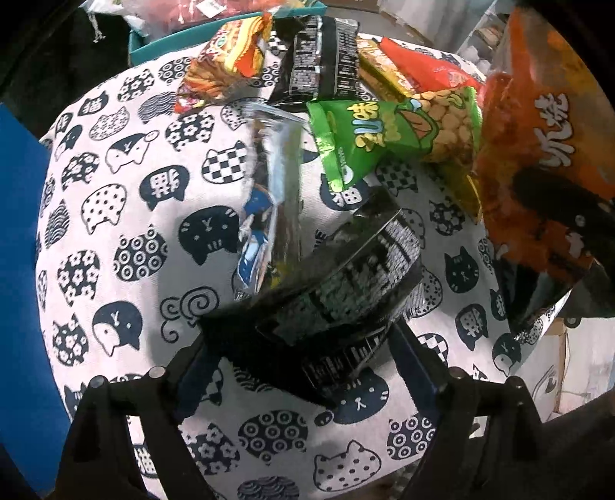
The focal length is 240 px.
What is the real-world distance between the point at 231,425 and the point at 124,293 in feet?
0.347

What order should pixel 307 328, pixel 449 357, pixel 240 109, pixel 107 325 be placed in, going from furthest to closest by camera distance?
1. pixel 240 109
2. pixel 449 357
3. pixel 107 325
4. pixel 307 328

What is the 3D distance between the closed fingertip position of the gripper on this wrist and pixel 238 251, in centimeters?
5.9

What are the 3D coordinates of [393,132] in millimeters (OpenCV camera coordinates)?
(57, -83, 130)

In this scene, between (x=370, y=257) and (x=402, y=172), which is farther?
(x=402, y=172)

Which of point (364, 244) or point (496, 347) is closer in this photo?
point (364, 244)

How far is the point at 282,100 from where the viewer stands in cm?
15.9

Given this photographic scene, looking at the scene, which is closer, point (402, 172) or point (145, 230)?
point (145, 230)

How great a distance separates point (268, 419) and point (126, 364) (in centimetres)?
9.6

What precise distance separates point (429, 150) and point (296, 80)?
0.112 m

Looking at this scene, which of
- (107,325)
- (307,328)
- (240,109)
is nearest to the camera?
(307,328)

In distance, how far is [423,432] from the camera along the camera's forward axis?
11.0 cm

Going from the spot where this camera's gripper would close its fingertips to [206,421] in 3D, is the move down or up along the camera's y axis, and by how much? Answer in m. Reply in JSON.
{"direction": "down", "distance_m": 0.064}

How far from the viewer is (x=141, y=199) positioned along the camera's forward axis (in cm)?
13.2

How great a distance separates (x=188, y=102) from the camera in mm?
138

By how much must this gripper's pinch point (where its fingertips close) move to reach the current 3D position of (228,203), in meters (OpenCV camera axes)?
(-0.051, -0.072, 0.016)

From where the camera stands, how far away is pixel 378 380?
129mm

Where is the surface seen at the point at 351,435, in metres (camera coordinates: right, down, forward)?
(0.028, 0.108, 0.113)

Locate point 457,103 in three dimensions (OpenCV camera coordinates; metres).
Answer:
(0.110, -0.113, 0.116)

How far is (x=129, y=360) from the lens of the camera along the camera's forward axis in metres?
0.108

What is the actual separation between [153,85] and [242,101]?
0.097 meters

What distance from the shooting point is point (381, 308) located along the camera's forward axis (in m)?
0.097

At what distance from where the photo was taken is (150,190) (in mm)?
135

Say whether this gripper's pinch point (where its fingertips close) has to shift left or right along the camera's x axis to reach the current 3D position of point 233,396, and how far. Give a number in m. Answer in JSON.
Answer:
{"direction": "left", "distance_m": 0.043}

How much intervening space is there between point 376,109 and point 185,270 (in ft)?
0.544

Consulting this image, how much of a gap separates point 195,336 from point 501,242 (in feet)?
0.582

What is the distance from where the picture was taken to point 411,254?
100 mm
